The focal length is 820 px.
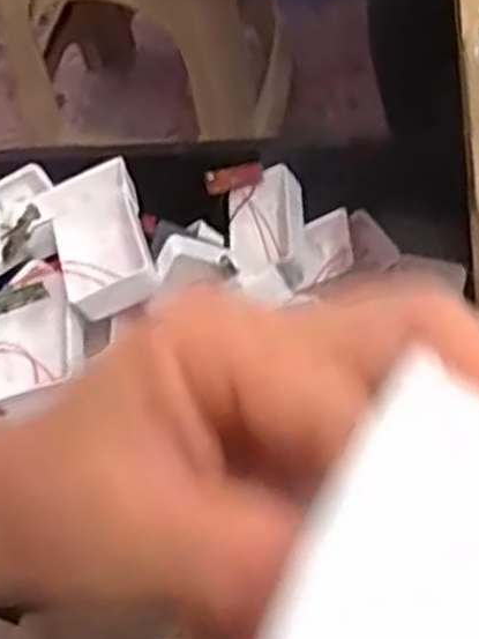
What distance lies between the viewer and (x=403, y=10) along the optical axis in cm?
89.4

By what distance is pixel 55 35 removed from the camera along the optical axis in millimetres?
1356

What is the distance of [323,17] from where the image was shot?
1292mm

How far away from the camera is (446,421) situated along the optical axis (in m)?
0.115

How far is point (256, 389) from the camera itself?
157 millimetres

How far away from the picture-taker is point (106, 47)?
1516 mm

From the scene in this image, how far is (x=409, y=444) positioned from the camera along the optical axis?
11.4 cm

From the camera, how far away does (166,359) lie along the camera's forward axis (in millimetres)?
166

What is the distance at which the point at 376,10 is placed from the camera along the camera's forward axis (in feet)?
2.973
